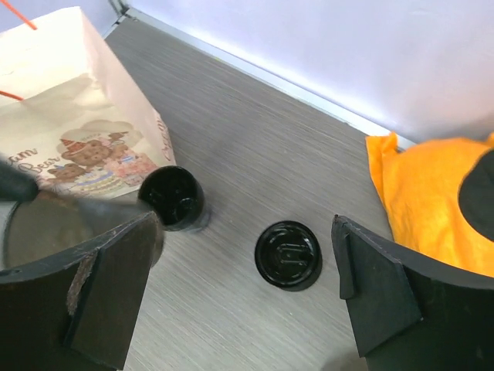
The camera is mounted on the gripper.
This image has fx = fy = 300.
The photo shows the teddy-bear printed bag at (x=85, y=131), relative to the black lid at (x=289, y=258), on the left.
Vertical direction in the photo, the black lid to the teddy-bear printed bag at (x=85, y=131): up.
